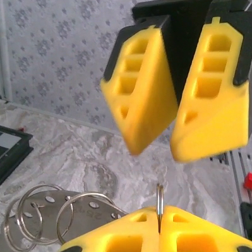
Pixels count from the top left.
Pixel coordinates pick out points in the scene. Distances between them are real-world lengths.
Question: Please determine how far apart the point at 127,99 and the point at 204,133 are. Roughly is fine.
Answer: 40 mm

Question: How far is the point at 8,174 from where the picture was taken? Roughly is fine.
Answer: 537 mm

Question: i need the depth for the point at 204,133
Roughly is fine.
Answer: 96 mm

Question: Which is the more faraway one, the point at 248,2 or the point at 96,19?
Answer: the point at 96,19

